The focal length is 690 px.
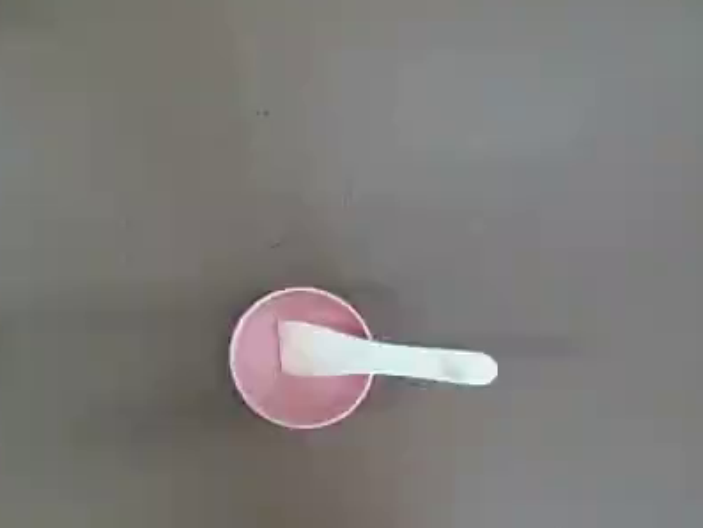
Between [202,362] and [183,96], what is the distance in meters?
0.234

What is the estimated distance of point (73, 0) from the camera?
59.6 cm

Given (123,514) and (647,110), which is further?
(123,514)

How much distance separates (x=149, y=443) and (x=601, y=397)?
0.421 m

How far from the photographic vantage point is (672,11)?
0.575 metres

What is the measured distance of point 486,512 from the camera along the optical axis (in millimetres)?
631

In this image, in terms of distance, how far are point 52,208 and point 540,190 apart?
0.430 m

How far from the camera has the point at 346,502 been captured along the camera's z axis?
635mm

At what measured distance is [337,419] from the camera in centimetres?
56.7

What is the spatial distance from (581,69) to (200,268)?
371mm

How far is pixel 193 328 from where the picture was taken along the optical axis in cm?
62.3

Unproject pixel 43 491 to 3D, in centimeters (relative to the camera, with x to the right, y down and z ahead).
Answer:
(-29.4, 21.7, 64.7)

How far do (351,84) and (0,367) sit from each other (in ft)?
1.345

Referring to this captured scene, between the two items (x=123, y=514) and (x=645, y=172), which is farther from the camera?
(x=123, y=514)

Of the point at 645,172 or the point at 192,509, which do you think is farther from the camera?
the point at 192,509

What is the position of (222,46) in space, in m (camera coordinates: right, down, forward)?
(-0.109, -0.183, 0.595)

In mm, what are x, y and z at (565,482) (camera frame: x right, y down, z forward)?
(201, 205, 624)

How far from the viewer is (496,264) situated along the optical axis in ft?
1.988

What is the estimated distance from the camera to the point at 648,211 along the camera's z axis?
59.4cm

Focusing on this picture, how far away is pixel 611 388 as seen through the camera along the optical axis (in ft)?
2.010

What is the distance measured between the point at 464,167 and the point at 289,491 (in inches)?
13.34
